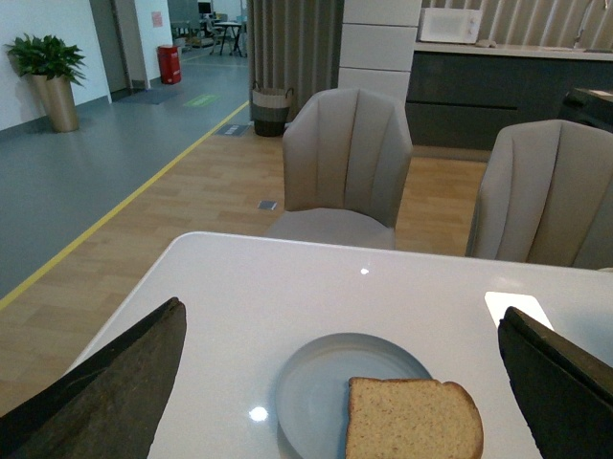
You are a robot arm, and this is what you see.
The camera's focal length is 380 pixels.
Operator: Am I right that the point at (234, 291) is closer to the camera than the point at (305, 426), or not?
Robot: nope
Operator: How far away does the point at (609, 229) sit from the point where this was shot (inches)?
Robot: 42.3 inches
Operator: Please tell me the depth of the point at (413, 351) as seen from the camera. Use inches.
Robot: 21.3 inches
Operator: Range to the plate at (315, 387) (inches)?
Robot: 18.8 inches
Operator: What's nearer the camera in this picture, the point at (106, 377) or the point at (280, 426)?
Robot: the point at (106, 377)
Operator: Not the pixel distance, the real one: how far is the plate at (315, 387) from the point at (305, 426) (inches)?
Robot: 2.1 inches
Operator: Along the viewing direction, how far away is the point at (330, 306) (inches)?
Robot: 24.8 inches
